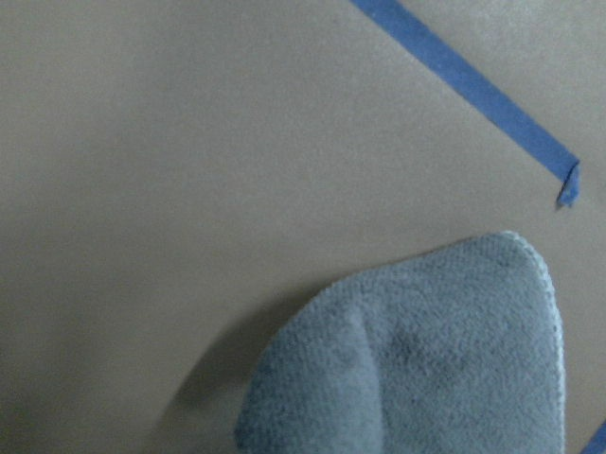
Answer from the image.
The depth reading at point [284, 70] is 148 mm.
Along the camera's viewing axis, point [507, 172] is 159 mm out.
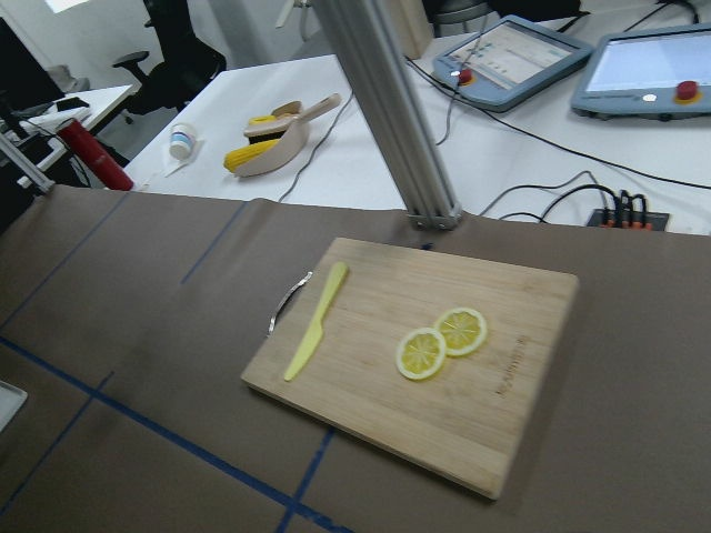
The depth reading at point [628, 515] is 393 mm.
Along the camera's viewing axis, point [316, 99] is 1413 mm out.
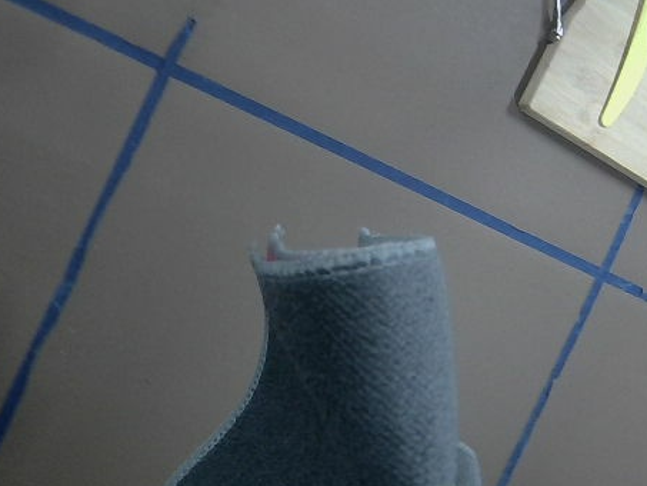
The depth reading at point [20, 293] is 465 mm.
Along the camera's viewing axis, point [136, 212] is 471 mm out.
